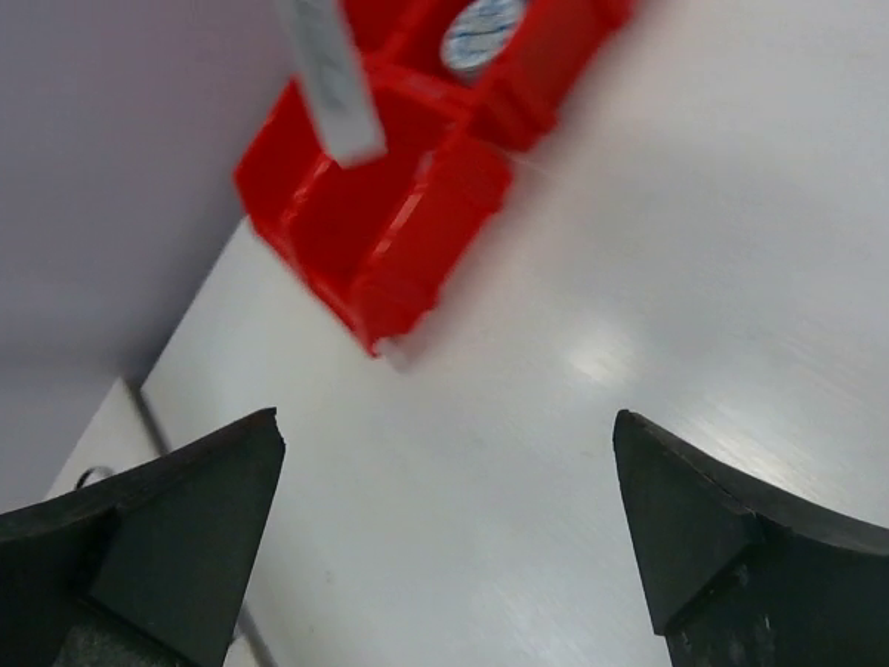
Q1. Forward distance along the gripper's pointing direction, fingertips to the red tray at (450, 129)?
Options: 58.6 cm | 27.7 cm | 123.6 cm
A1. 27.7 cm

